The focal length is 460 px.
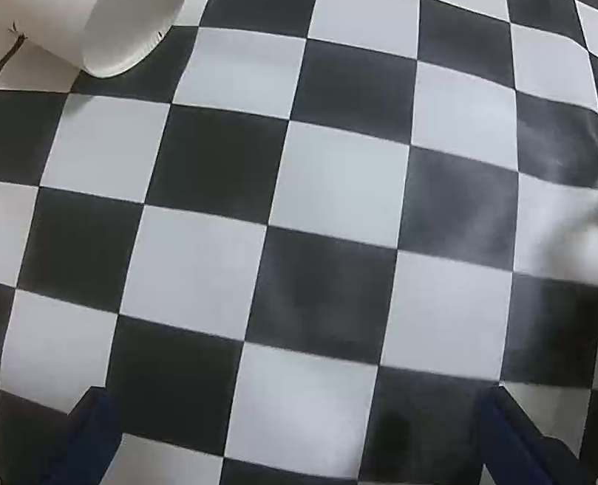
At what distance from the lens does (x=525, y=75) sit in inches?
6.76

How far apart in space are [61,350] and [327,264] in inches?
3.86

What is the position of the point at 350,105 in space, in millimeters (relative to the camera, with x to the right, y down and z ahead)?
(19, -51, 164)

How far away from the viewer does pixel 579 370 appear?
0.144 meters

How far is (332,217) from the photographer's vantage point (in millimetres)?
154

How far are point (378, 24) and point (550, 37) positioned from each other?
0.087 m

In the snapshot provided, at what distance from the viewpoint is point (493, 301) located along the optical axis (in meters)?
0.149

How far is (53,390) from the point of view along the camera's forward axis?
0.451 feet

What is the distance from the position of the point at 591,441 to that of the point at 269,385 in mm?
128

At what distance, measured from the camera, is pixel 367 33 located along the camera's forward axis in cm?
17.2

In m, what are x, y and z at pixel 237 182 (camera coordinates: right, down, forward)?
(-0.021, -0.021, 0.156)

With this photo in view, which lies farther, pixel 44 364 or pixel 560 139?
pixel 560 139

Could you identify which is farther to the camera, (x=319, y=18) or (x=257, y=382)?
(x=319, y=18)

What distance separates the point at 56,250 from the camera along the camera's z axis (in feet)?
0.488

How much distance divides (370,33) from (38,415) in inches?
7.72

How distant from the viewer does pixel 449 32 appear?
0.573 ft

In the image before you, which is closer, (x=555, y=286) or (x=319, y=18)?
(x=555, y=286)

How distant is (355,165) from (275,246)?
0.040 m

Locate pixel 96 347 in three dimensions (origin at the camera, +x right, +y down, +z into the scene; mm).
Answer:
(-69, 35, 142)

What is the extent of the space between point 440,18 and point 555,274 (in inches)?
4.66

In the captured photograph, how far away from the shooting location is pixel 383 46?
17.1 centimetres
